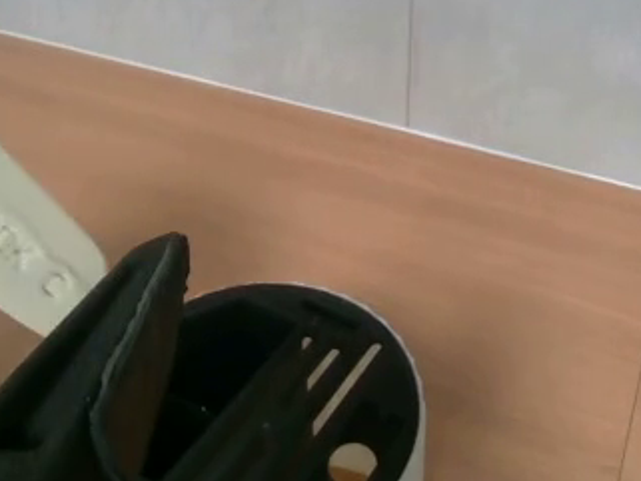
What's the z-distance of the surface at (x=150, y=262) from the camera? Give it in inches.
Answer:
Approximately 4.5in.
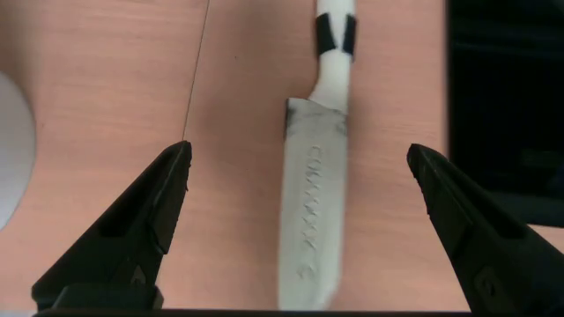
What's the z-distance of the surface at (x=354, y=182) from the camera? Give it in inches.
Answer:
Approximately 7.7in.
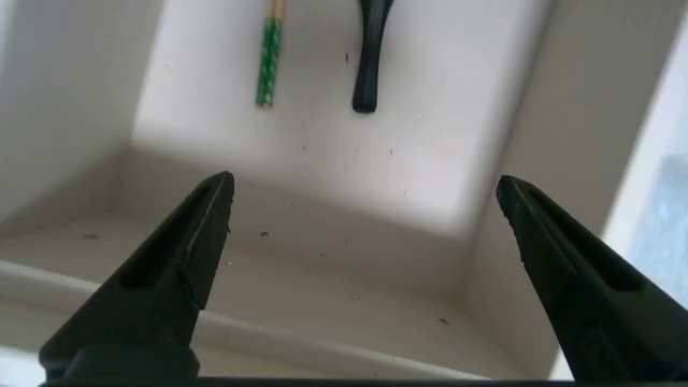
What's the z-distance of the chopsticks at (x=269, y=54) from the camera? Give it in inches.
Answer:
Approximately 11.8in.
